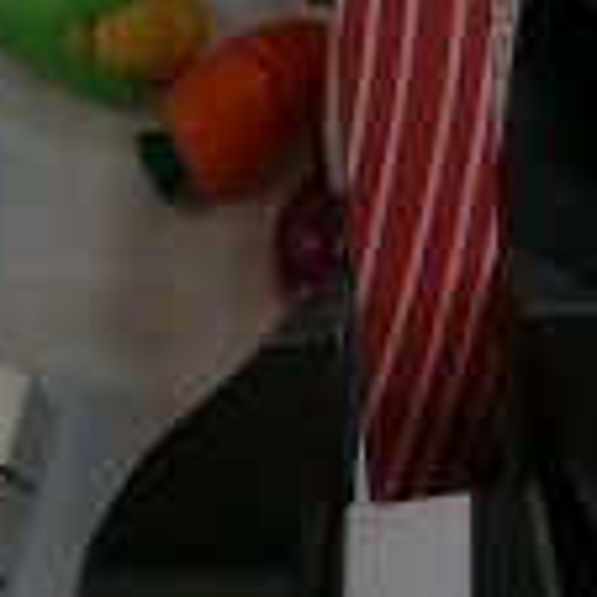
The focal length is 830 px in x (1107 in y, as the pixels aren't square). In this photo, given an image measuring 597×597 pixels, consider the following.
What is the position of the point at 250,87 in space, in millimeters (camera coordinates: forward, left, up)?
(271, 15, 52)

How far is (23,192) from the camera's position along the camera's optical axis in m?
0.296

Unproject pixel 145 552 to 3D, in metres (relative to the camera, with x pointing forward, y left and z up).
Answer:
(0.077, 0.013, -0.017)

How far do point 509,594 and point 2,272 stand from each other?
7.28 inches

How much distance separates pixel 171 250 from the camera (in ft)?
0.959

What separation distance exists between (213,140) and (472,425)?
0.160 metres

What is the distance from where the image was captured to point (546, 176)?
30.4 centimetres

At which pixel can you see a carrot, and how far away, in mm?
(240, 103), 270 mm

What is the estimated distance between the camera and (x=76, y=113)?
12.00 inches

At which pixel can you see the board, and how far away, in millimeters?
[29, 219], 293 millimeters

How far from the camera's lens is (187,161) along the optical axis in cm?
27.2

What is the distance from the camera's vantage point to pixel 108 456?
27.4cm

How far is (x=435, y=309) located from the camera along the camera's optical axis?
0.126 meters

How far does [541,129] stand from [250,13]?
11.7 cm

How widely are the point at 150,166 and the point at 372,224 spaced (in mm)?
172

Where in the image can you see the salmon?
(425, 60)

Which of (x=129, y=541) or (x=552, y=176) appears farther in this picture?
(x=552, y=176)

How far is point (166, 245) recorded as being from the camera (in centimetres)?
29.3

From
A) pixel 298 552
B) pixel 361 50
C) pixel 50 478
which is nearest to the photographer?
pixel 298 552

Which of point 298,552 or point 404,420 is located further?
point 404,420
